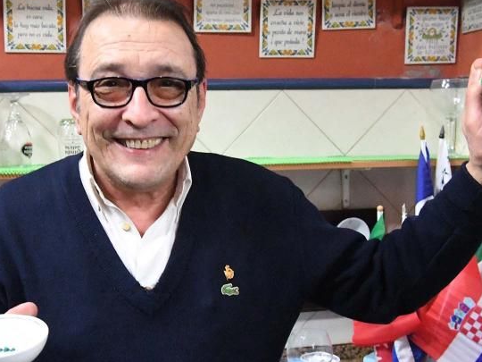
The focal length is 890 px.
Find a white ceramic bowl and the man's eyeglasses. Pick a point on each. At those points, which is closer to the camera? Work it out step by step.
White ceramic bowl: at (1, 340), depth ≈ 90.1 cm
Man's eyeglasses: at (127, 86), depth ≈ 106.0 cm
Compare the depths: 90.1 < 106.0
Closer: white ceramic bowl
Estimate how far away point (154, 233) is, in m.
1.100
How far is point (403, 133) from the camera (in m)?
1.619
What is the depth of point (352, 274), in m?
1.125
